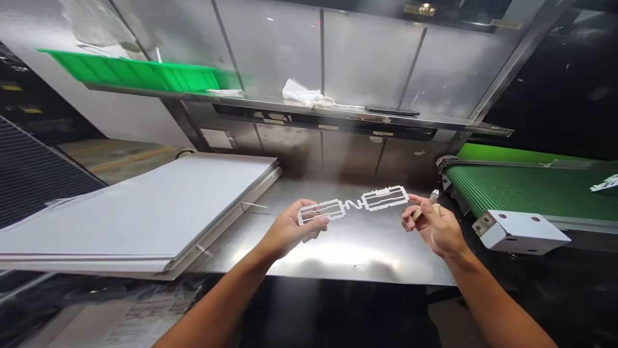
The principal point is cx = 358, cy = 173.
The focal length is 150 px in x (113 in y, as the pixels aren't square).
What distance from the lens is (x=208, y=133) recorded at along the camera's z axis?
62.4 centimetres

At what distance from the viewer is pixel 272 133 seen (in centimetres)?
61.9

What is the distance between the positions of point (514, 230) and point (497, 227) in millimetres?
24

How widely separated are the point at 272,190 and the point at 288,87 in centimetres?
48.8

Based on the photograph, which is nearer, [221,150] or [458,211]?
[458,211]

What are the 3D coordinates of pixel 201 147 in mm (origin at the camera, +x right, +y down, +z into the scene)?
(-701, -154, 684)

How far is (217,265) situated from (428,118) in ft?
2.686

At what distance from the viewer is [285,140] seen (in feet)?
2.090

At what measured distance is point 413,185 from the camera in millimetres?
752

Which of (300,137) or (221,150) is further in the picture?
(221,150)

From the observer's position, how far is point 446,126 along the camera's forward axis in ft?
1.449

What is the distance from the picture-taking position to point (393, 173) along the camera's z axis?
732 millimetres

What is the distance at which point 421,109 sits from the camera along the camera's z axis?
530 millimetres

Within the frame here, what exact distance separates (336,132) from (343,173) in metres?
0.265

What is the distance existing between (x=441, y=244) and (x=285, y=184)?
64.4 cm

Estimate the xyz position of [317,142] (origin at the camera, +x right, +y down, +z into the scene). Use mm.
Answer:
(-174, -177, 647)

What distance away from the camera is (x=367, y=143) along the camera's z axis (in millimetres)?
634

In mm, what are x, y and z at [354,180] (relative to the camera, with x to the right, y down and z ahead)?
(-25, 45, 779)

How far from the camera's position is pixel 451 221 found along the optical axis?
27.2cm

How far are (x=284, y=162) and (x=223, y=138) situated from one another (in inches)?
10.15
